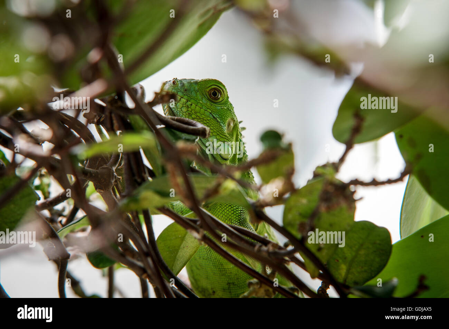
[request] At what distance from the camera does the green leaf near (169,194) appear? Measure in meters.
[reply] 0.324 m.
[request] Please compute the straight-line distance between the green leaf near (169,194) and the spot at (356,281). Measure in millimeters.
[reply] 147 mm.
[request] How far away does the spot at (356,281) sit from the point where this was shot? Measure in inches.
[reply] 14.2 in.
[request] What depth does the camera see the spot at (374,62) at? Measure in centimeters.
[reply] 34.7 cm.
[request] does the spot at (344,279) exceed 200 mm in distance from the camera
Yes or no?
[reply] Yes.
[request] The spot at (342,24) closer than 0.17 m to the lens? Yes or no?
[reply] No.
